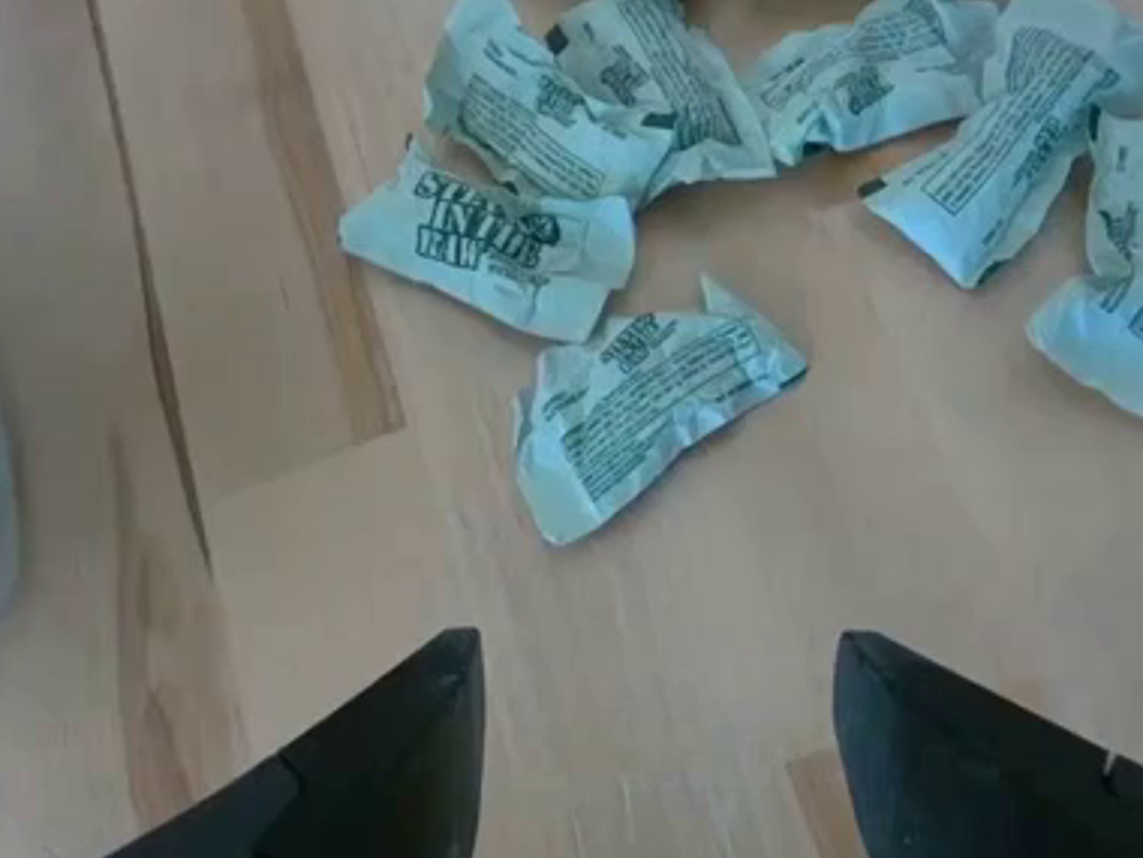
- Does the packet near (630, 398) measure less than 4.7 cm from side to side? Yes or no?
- yes
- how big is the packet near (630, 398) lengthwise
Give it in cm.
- about 5.1 cm
